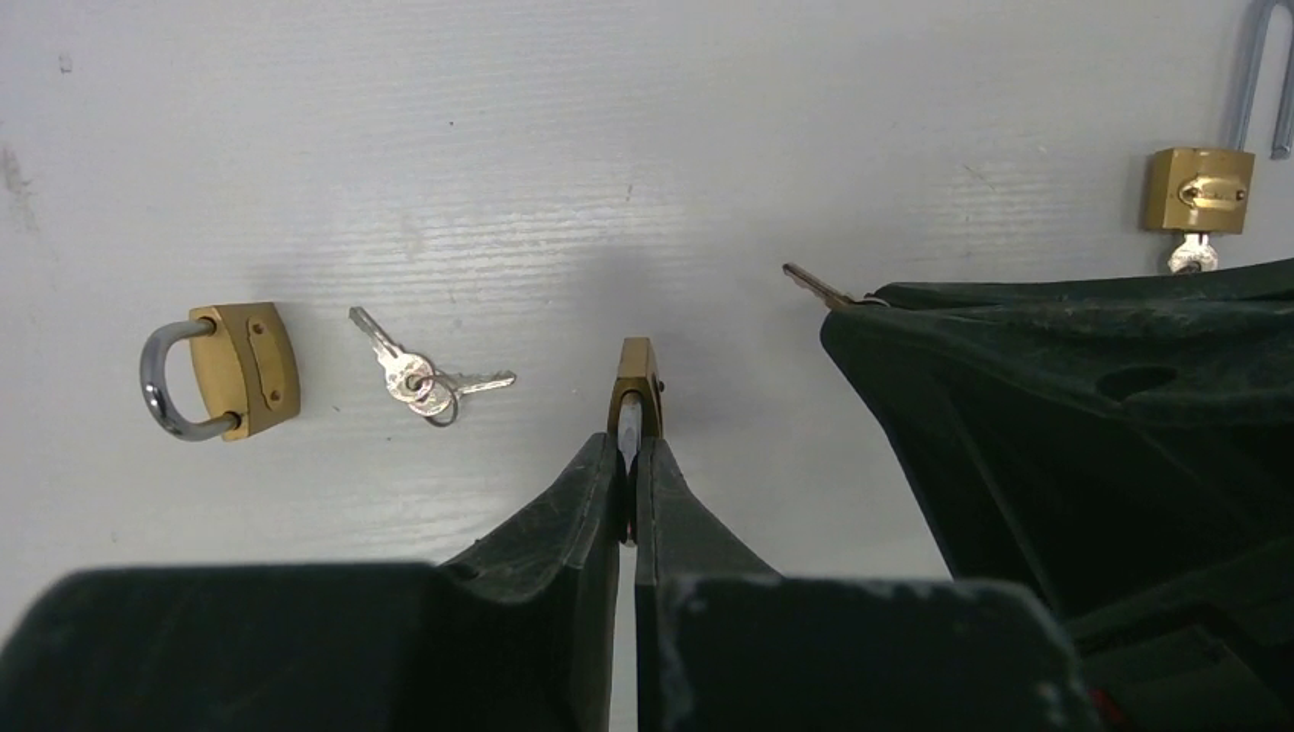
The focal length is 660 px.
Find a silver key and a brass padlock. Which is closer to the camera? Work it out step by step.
Silver key: pixel (406, 366), depth ≈ 20.9 cm
Brass padlock: pixel (244, 362), depth ≈ 18.0 cm
Depths: 18.0 < 20.9
Answer: brass padlock
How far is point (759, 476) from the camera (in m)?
0.224
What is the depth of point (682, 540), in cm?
8.6
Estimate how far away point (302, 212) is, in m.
0.201
